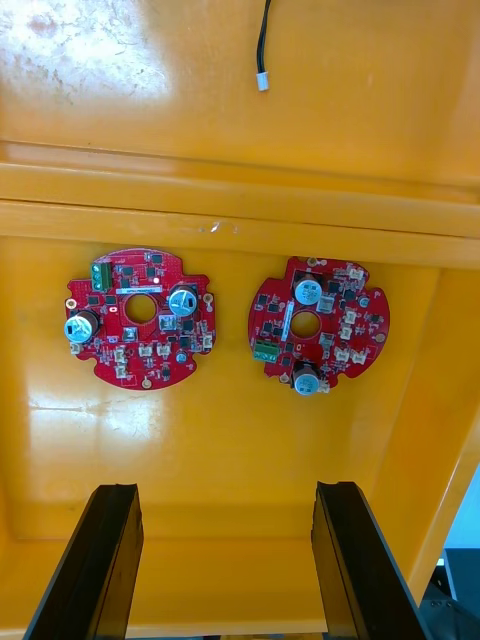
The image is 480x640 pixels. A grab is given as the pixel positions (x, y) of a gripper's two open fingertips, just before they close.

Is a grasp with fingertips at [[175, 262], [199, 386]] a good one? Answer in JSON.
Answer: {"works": true}

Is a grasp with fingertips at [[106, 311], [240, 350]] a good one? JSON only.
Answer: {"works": false, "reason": "finger_hits_object"}

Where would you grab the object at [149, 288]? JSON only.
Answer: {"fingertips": [[64, 287], [152, 391]]}

